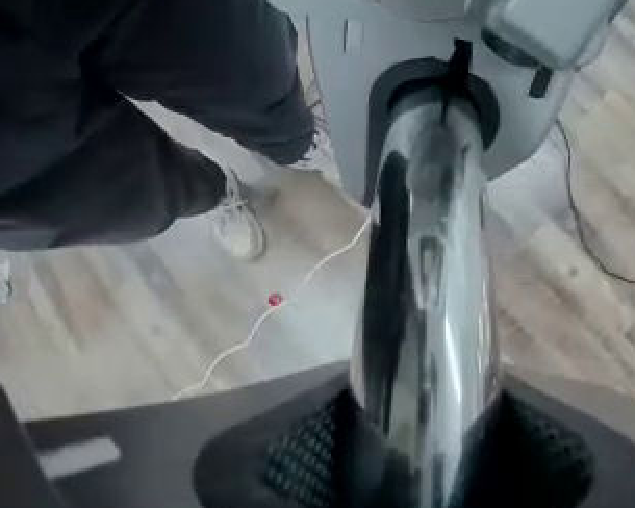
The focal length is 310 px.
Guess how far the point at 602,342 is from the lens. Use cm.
69 centimeters
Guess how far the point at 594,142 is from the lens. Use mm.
688 millimeters
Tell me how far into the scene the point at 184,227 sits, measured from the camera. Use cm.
98 centimeters
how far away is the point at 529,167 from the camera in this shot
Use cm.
74 centimeters
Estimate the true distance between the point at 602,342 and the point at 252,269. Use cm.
108 centimeters
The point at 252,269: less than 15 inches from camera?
no
